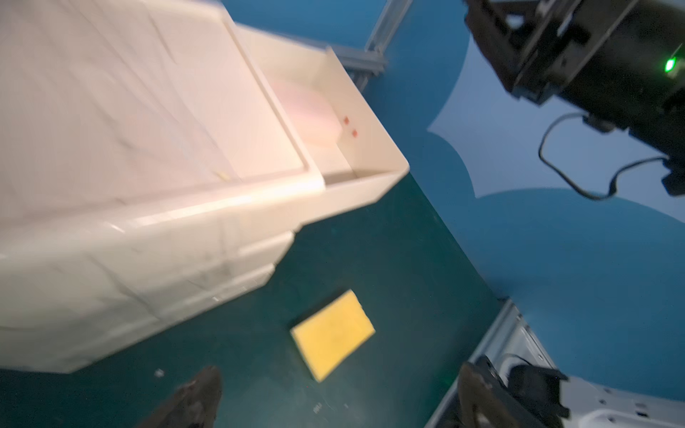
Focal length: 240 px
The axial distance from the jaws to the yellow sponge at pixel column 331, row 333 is 17.6 cm.
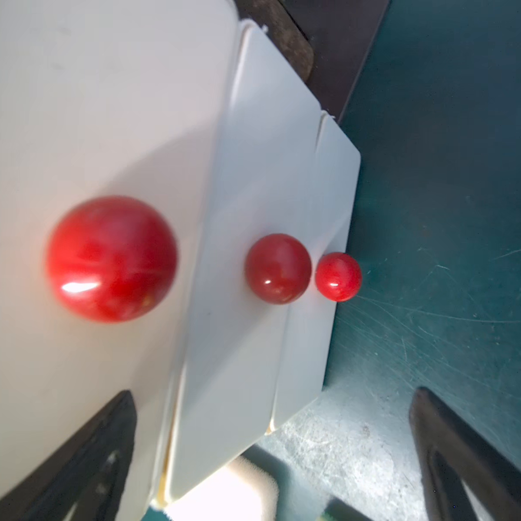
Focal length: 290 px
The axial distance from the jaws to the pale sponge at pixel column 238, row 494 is 6.5 cm.
